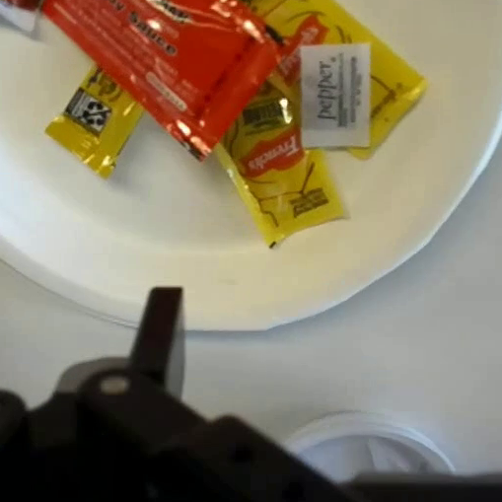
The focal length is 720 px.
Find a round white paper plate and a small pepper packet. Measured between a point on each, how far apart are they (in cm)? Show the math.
Round white paper plate: at (452, 3), depth ≈ 24.5 cm
Small pepper packet: at (336, 94), depth ≈ 25.9 cm
Offset in the image plane ≈ 4.7 cm
Depth offset = 25.9 − 24.5 = 1.4 cm
Straight-line distance = √(offset in the image plane² + depth offset²) = √(4.7² + 1.4²) = 4.9 cm
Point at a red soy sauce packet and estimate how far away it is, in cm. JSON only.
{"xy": [161, 28], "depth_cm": 23.6}
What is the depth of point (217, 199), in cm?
28.0
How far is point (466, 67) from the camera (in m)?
0.250
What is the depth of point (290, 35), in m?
0.252
